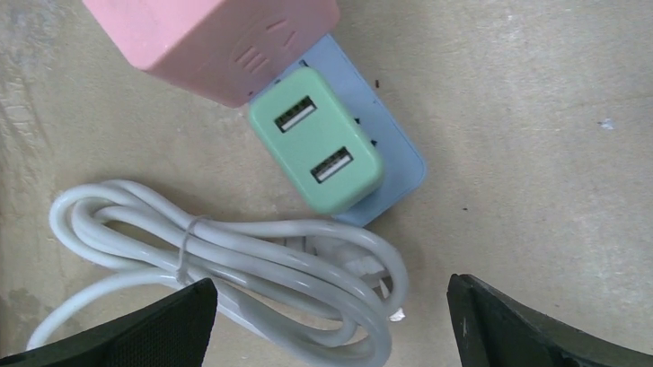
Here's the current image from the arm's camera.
Would the pink socket cube at (214, 45) have to move leftward in the picture to reach its centre? Format: JSON
=> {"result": "no"}
If this photo were printed on clear film and viewed from the front, would the pink socket cube at (214, 45) be on the right or left of the plug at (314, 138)? Format: JSON
=> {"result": "left"}
A curtain is lowered over the photo from its top edge. Which of the pink socket cube at (214, 45) or the plug gets covered first? Format: JSON
=> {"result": "the pink socket cube"}
